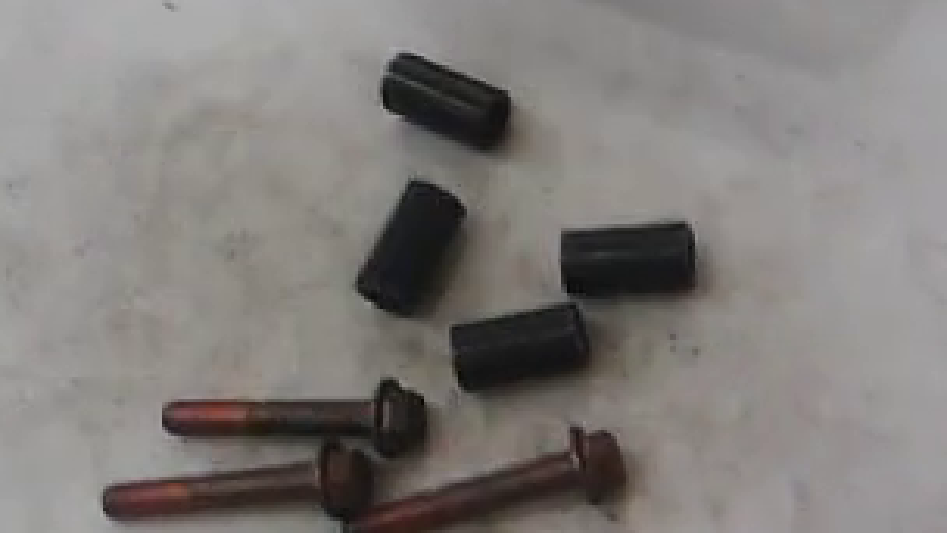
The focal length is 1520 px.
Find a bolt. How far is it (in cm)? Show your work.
Location: (593, 472)
Endpoints: (367, 510), (621, 458)
Size in pixels = √((621 − 367)² + (510 − 458)²) = 259 px
True size ≈ 6.7 cm
Distance from the camera = focal length × true size ÷ size in pixels = 1520 × 6.7 ÷ 259 = 39.3 cm
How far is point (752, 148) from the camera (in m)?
0.404
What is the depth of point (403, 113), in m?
0.427
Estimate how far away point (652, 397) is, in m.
0.385
